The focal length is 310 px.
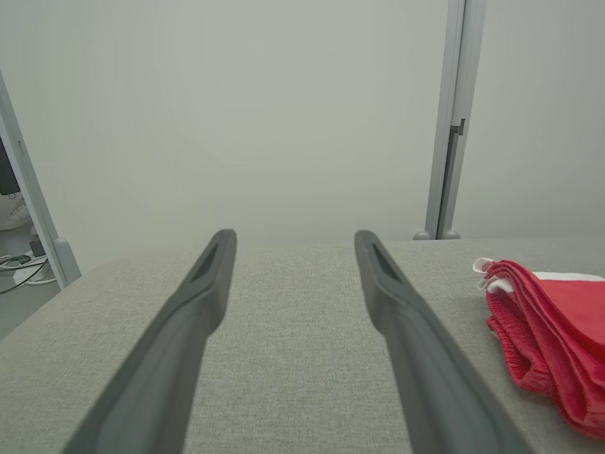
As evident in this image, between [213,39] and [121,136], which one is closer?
[213,39]

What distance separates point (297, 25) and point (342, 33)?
0.302 feet

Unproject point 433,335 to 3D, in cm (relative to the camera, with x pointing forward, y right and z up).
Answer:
(6.8, 2.9, -2.4)

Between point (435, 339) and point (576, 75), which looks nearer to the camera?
point (435, 339)

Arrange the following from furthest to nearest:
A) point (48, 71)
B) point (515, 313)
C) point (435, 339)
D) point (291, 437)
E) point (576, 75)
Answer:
point (48, 71)
point (576, 75)
point (515, 313)
point (291, 437)
point (435, 339)

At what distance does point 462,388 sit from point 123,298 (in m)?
0.415

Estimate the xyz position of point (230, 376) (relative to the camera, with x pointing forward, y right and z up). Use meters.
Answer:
(0.264, -0.061, -0.126)

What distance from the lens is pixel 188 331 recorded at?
6.9cm

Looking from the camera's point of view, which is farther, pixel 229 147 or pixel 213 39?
pixel 229 147

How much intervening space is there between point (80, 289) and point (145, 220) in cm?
42.3

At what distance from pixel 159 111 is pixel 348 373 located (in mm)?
689

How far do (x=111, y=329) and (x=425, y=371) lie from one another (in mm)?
361

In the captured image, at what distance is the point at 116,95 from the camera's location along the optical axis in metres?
0.688

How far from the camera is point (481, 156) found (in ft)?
2.224

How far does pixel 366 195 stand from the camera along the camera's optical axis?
73.6cm

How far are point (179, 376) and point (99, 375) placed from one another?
0.918ft

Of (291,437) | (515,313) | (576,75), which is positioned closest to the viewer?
(291,437)

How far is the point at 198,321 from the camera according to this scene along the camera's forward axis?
0.073 meters

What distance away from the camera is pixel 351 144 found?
2.252 feet

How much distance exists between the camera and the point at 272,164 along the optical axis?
72.3cm

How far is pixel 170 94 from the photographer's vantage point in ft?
2.220

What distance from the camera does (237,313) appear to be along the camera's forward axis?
0.335 m

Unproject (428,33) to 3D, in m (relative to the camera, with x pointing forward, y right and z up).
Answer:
(0.584, 0.249, 0.380)
